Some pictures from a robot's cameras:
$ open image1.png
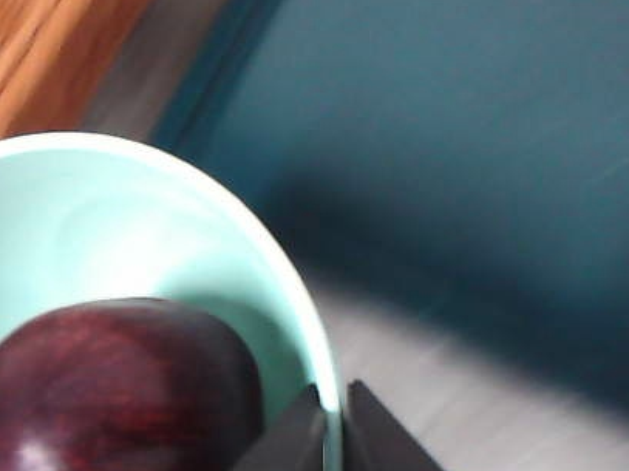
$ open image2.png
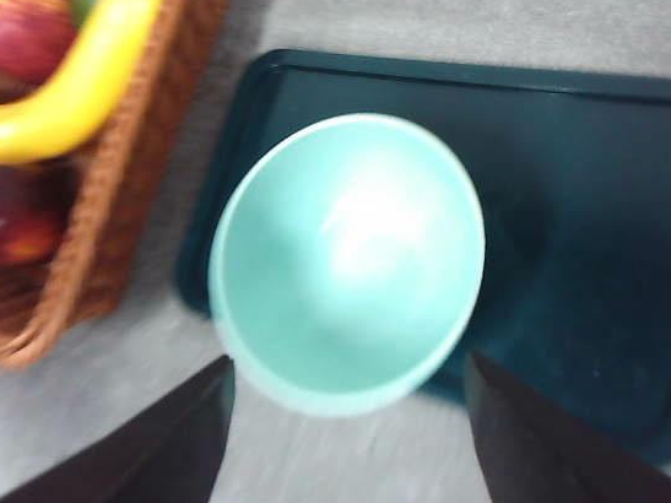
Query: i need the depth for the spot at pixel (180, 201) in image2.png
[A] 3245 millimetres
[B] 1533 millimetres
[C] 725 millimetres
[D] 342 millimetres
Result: [D] 342 millimetres
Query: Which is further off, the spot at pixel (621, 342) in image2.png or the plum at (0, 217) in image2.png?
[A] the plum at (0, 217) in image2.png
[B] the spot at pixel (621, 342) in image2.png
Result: [A] the plum at (0, 217) in image2.png
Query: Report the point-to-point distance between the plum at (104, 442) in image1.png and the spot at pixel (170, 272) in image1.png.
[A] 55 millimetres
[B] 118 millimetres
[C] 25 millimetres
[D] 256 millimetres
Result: [A] 55 millimetres
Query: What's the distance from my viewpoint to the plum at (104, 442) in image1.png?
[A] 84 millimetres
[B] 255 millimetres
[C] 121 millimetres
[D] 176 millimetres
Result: [C] 121 millimetres
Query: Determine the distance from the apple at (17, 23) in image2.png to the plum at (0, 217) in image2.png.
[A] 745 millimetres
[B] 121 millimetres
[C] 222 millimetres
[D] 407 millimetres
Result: [B] 121 millimetres
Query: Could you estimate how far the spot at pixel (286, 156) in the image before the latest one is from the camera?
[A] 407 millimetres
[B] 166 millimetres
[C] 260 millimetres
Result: [C] 260 millimetres
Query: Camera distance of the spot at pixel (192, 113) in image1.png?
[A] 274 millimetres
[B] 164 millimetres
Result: [A] 274 millimetres
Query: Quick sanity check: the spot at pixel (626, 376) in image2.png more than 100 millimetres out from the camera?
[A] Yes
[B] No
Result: [A] Yes
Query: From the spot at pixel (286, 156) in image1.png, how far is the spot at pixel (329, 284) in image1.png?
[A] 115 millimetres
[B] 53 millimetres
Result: [B] 53 millimetres
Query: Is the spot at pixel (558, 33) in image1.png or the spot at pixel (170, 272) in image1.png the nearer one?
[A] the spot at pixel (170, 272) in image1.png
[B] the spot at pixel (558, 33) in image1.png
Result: [A] the spot at pixel (170, 272) in image1.png
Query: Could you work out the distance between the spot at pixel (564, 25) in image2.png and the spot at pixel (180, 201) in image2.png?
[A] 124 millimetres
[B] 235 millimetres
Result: [B] 235 millimetres
